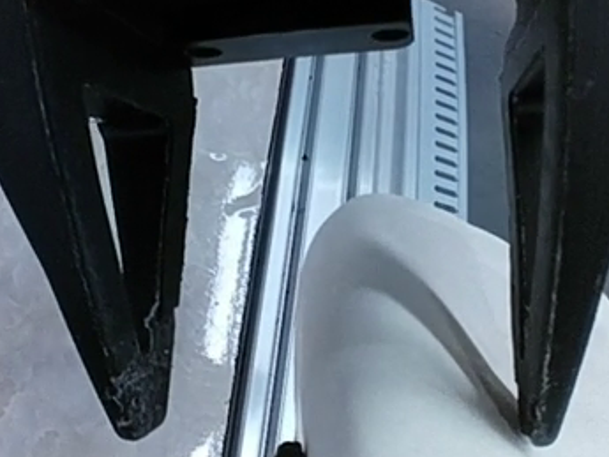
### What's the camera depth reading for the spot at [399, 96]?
40 cm

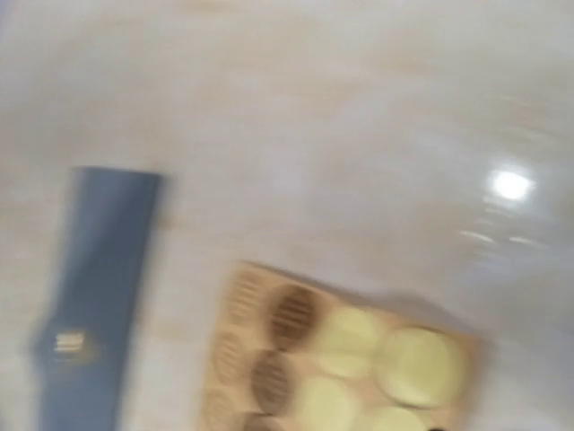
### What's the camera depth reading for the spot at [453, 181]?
16 cm

